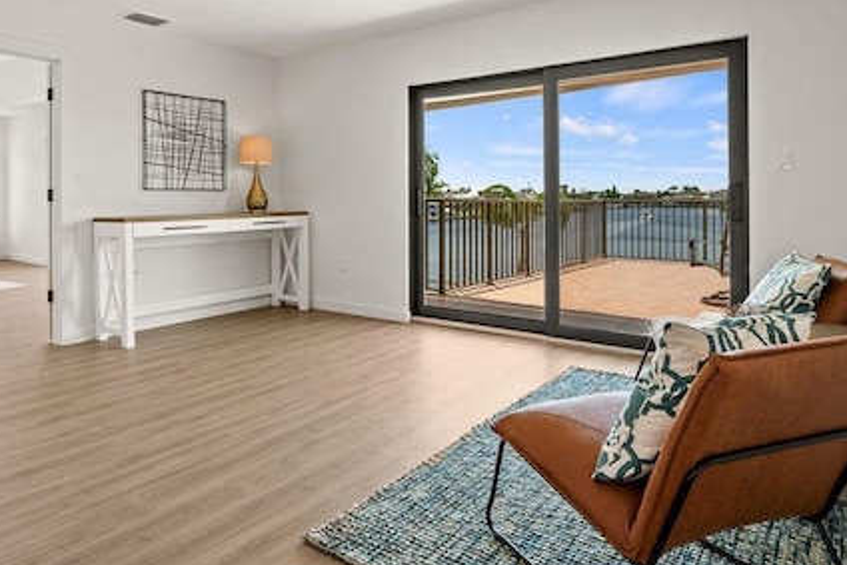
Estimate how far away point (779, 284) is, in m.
2.441
